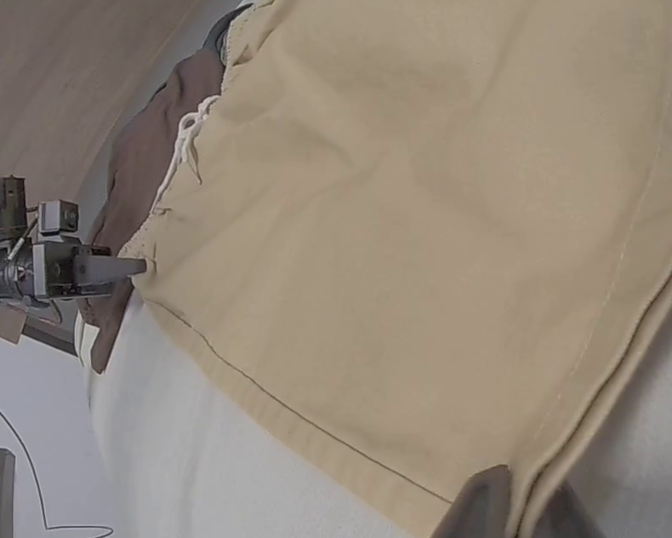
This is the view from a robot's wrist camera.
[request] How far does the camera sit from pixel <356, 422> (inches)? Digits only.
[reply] 5.7
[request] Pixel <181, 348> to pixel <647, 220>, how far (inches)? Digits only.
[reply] 10.9
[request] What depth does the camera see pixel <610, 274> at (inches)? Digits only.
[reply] 3.4
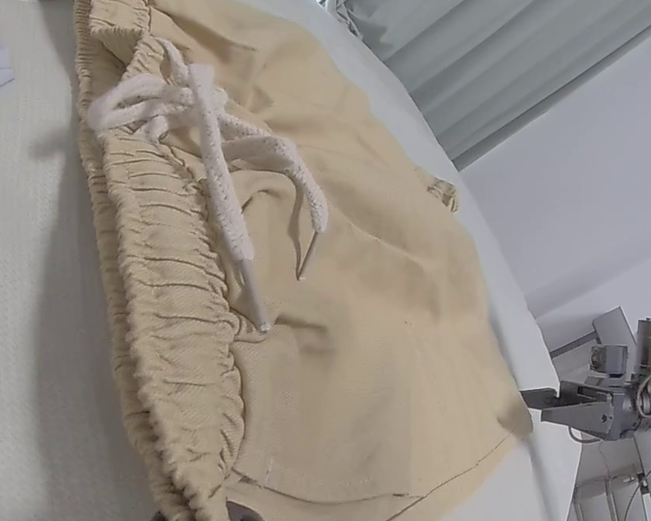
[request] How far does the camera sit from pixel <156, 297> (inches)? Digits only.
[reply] 3.5
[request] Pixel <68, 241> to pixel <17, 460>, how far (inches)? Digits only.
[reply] 2.6
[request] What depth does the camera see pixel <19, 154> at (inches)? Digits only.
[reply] 4.1
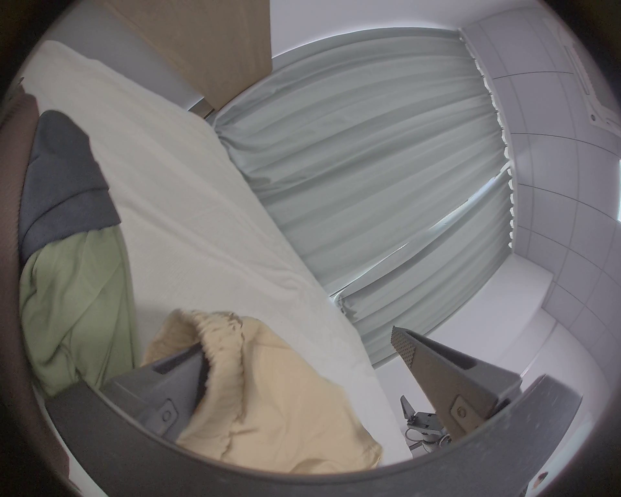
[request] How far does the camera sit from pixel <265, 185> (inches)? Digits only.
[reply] 35.3
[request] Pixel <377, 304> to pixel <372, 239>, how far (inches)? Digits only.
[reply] 24.5
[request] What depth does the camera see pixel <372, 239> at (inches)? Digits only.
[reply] 44.5
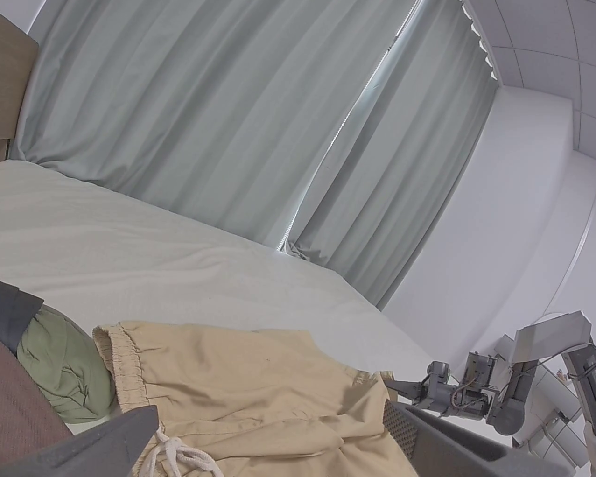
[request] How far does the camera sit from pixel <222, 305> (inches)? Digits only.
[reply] 19.8
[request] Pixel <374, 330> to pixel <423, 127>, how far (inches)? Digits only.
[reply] 58.1
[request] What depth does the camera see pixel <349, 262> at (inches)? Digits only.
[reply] 72.5
